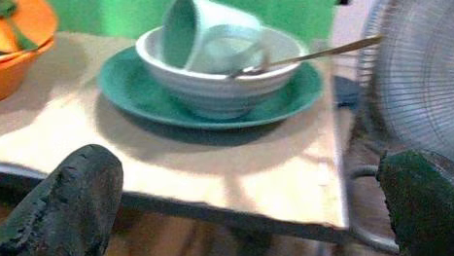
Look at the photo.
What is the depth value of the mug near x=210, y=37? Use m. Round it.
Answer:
0.32 meters
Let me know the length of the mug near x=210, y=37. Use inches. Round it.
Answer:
4 inches
